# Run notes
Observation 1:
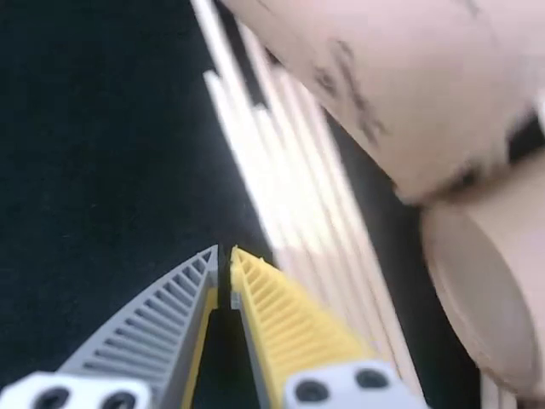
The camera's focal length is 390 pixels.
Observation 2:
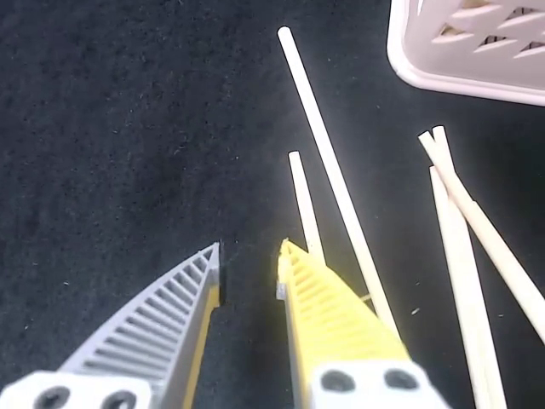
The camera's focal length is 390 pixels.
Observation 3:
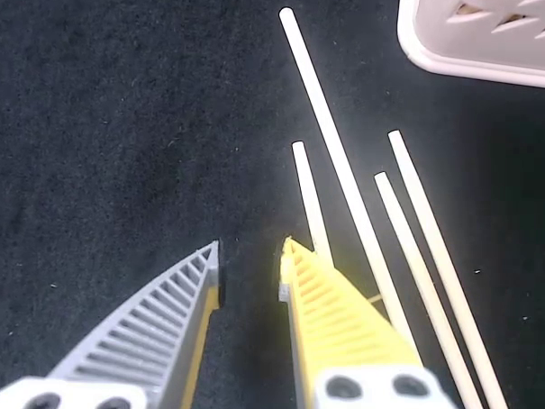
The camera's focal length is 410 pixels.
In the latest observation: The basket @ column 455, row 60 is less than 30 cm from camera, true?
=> yes
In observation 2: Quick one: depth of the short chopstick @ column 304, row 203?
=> 16.2 cm
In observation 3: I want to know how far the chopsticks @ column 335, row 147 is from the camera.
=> 16.3 cm
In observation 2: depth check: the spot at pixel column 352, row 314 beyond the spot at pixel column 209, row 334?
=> no
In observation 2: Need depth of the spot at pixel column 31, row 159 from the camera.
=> 16.6 cm
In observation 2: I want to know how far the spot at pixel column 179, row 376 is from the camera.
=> 8.9 cm
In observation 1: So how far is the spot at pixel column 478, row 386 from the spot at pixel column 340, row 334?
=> 8.0 cm
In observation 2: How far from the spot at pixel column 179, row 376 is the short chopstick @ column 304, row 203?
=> 9.0 cm
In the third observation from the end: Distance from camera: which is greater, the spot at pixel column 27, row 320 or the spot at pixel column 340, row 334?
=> the spot at pixel column 27, row 320
